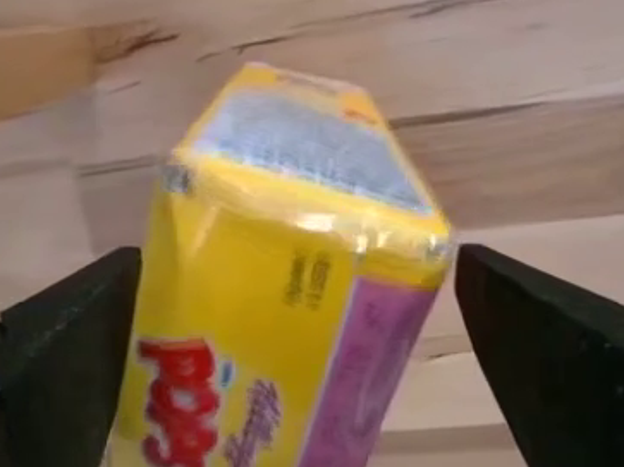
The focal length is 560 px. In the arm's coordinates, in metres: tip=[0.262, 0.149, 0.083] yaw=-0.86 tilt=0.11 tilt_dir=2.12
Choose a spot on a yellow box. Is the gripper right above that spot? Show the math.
Yellow box: pixel (298, 254)
Spot straight below the gripper: (306, 265)
Error right in the picture ≈ -0.002 m
Error up in the picture ≈ 0.019 m
Picture right, in the arm's axes = (cos(yaw), sin(yaw)) = (cos(-0.86), sin(-0.86)) = (0.652, -0.758)
Picture up, in the arm's axes = (-sin(yaw), cos(yaw)) = (0.758, 0.652)
Move = error right * picture right + error up * picture up = -0.002 * (0.652, -0.758) + 0.019 * (0.758, 0.652) = (0.013, 0.014) m
Target = tip + move = (0.262, 0.149) + (0.013, 0.014) = (0.275, 0.163) m
Length of the move = sqrt(0.013^2 + 0.014^2) = 0.019 m
Lined up (within 0.02 m)? 0.019 < 0.02, so yes
